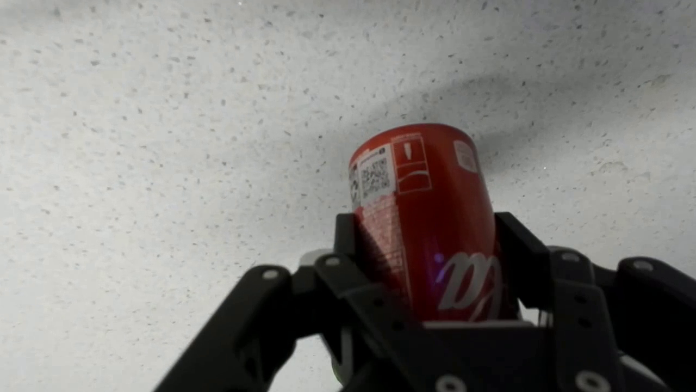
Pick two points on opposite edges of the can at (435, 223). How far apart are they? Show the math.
Actual size ≈ 5.1 cm
Opposite edges: (359, 232), (494, 217)
Size in pixels = sqrt((494 - 359)^2 + (232 - 217)^2) = 136 px
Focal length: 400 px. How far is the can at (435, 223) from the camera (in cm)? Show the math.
Distance from the camera = focal length * actual size / size in pixels = 400 * 5.1 / 136 = 15.0 cm
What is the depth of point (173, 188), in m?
0.222
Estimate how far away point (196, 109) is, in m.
0.192
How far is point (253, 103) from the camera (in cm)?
19.4
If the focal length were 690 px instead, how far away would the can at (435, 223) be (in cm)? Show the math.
Distance from the camera = focal length * actual size / size in pixels = 690 * 5.1 / 136 = 25.9 cm
